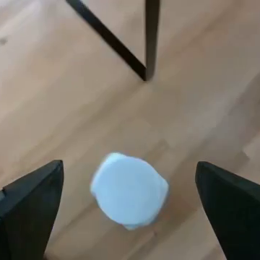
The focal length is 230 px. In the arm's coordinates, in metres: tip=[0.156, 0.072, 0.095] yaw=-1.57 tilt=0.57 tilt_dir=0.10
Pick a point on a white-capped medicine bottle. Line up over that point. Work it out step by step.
White-capped medicine bottle: at (128, 189)
Where the gripper would land: (133, 175)
Offset right in the image: about -0.004 m
Offset up in the image: about -0.009 m
Image right, in the arm's axes = (cos(yaw), sin(yaw)) = (cos(-1.57), sin(-1.57)) = (0.001, -1.000)
Image up, in the arm's axes = (-sin(yaw), cos(yaw)) = (1.000, 0.001)
Move = offset right * image right + offset up * image up = -0.004 * (0.001, -1.000) + (-0.009) * (1.000, 0.001) = (-0.009, 0.004) m
Target = tip + move = (0.156, 0.072) + (-0.009, 0.004) = (0.147, 0.076) m
Length of the move = sqrt((-0.009)^2 + 0.004^2) = 0.010 m
Lined up before the move (within 0.02 m)? 0.010 < 0.02, so yes
